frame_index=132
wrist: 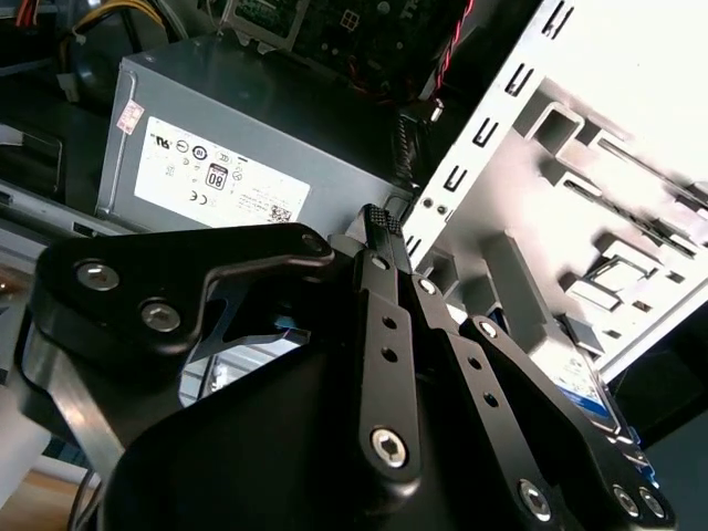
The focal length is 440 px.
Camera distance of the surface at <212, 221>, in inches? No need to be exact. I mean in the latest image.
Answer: I'd say 9 in.
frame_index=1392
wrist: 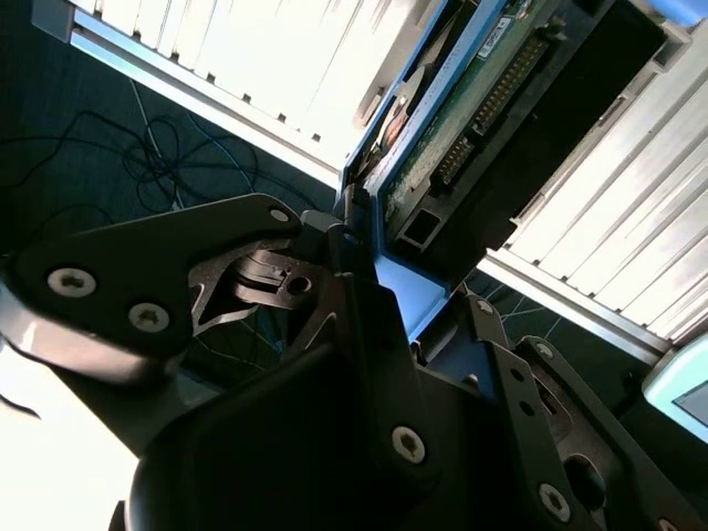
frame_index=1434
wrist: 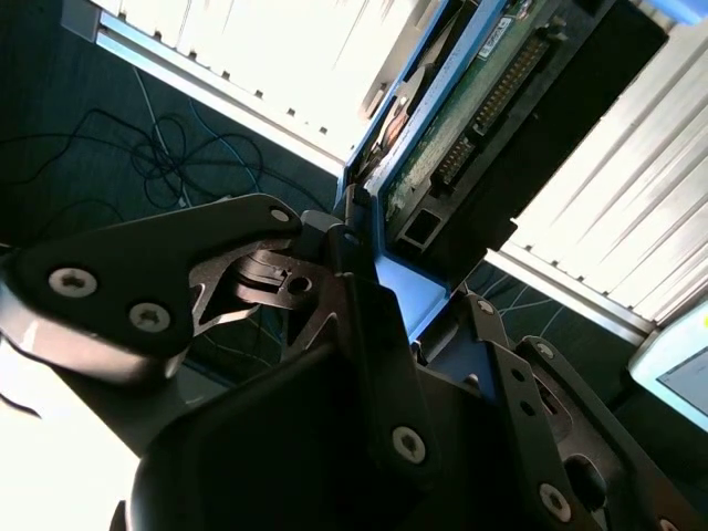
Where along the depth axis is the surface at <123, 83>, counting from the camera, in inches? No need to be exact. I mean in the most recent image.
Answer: It's roughly 52 in from the lens.
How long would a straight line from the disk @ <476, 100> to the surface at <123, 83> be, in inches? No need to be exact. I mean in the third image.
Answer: Estimated: 59 in.
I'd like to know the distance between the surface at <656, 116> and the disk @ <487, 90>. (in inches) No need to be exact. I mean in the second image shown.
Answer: The distance is about 16 in.
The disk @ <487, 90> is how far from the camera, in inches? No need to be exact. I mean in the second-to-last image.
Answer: Estimated at 4 in.
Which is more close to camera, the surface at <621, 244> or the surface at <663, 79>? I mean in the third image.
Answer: The surface at <663, 79> is nearer.
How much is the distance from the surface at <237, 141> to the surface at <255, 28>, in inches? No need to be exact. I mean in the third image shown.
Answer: Looks like 38 in.
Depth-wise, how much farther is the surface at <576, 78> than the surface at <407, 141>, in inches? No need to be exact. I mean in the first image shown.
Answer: Estimated 2 in.
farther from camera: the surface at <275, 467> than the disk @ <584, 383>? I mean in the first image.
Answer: no
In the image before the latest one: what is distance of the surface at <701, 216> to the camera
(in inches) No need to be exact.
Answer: It's about 18 in away.
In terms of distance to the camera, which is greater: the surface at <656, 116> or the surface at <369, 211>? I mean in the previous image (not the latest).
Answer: Probably the surface at <656, 116>.
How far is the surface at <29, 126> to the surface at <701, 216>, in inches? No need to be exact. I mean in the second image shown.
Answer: About 67 in.
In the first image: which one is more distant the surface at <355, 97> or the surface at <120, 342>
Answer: It's the surface at <355, 97>.
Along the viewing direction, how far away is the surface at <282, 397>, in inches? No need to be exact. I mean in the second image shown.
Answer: The surface at <282, 397> sits about 3 in away.
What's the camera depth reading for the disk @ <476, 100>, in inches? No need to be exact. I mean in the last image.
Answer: It's about 5 in away.
